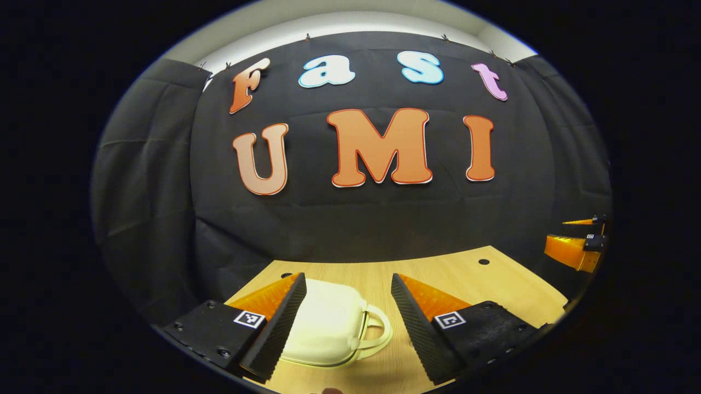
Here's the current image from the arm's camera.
- the wooden table @ 482,284 or the small cream suitcase @ 328,323 nearer to camera
- The small cream suitcase
- Camera-to-point at 356,185 range (m)?
- 0.661 m
- The point at 225,218 — depth (m)?
- 0.753 m
- What distance separates the point at 305,212 from the camera (m)?
- 0.731 m
